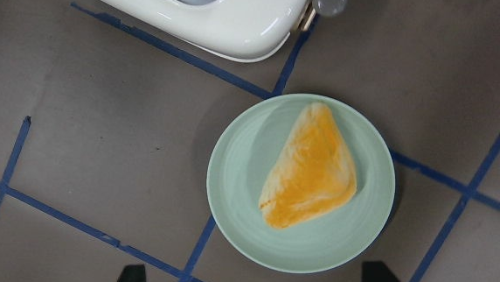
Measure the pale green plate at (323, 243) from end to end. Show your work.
Real size ≈ 20.0 cm
Edges: (207, 183), (394, 183)
Size in pixels = 394 − 207 = 187 px
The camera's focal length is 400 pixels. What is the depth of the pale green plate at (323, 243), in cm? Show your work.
Depth = focal length × real size ÷ size in pixels = 400 × 20.0 ÷ 187 = 42.8 cm
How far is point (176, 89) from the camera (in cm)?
45.3
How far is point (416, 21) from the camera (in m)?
0.42
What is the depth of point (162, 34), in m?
0.45
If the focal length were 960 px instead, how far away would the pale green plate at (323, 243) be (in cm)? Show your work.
Depth = focal length × real size ÷ size in pixels = 960 × 20.0 ÷ 187 = 102.7 cm
